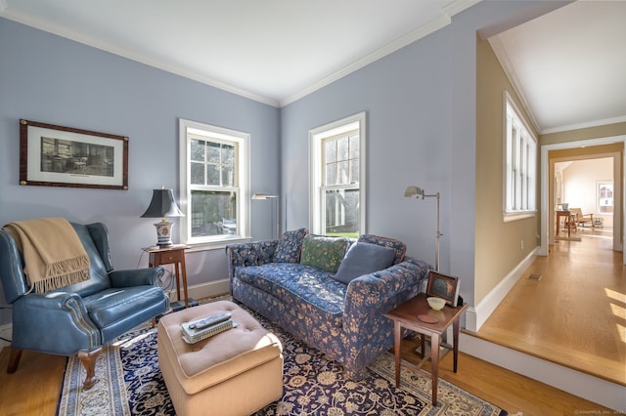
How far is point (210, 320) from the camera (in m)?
1.575
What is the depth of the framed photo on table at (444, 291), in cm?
176.8
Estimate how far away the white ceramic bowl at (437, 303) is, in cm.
165.5
